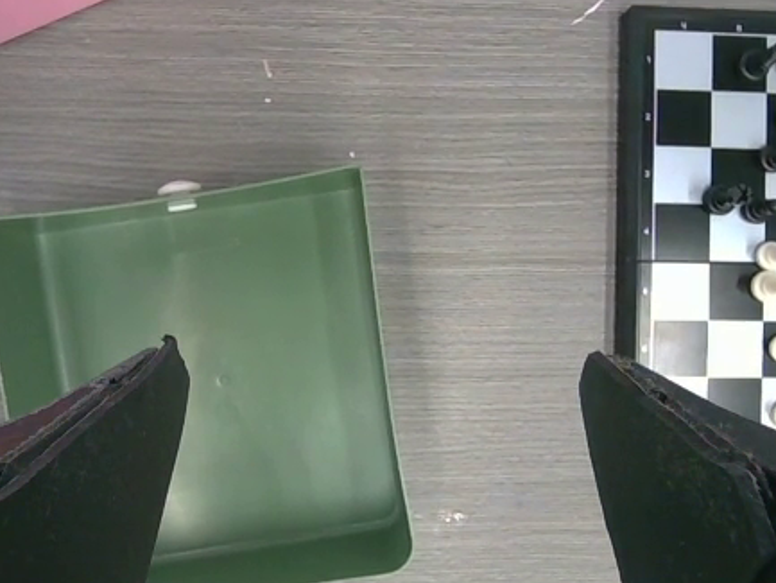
Would the left arm have the shorter reach to the white pawn at pixel (773, 253), if arms stood at the photo's left and right edges? -> no
If the picture loses rows of pixels from its top, does the white pawn at pixel (773, 253) outlast the black pawn at pixel (757, 61)? -> yes
Suppose the black pawn at pixel (757, 61) was the goal and the gripper had been traveling to the left as the camera sees it. Has it overshot or stopped short? -> overshot
Would an arrow drawn from the gripper pointing away from the black pawn at pixel (757, 61) aim to the left or right? -> left
